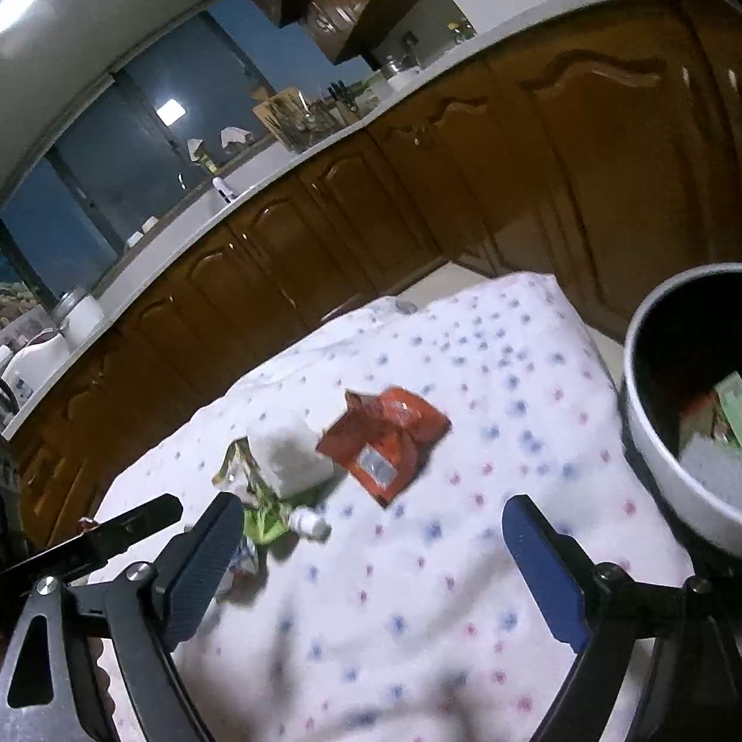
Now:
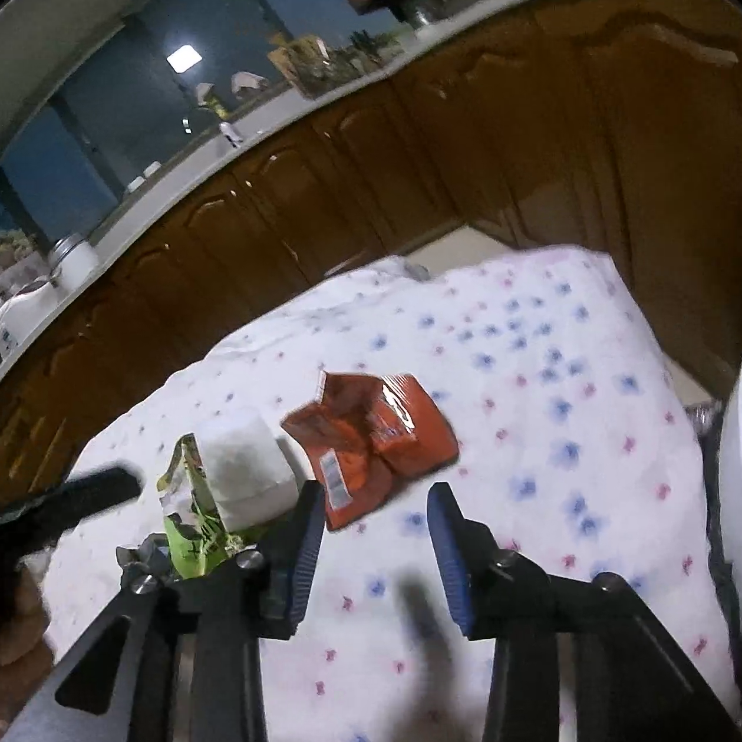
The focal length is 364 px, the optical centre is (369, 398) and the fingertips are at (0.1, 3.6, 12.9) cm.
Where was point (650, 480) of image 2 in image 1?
[574, 413]
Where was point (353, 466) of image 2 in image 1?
[388, 445]
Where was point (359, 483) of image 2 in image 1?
[398, 456]
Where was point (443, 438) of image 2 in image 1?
[438, 415]
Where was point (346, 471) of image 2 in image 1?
[384, 451]
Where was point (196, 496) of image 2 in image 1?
[252, 479]
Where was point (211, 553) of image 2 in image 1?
[268, 517]
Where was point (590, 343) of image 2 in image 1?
[531, 337]
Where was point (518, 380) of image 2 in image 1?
[483, 369]
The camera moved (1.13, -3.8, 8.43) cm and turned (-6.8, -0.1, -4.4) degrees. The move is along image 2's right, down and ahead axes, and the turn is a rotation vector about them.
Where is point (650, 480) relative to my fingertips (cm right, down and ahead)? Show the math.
Same point in image 1: (574, 413)
Lens distortion: too large to triangulate
Depth by eye ≈ 11.3 cm
Right of the camera ≈ 11.5 cm
Down from the camera ≈ 3.3 cm
From the fingertips = (right, down, depth) - fingertips = (11.5, 3.3, 11.3) - (0.1, 3.6, 12.9) = (11.4, -0.3, -1.6) cm
Would closing now pinch that exact spot? no
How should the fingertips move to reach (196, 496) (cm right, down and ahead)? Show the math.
Same point in image 1: (252, 479)
Lens distortion: too large to triangulate
Depth by eye ≈ 21.1 cm
Right of the camera ≈ -11.3 cm
Down from the camera ≈ 6.4 cm
From the fingertips = (right, down, depth) - fingertips = (-11.3, 6.4, 21.1) - (0.1, 3.6, 12.9) = (-11.4, 2.8, 8.2) cm
Would closing now pinch that exact spot? no
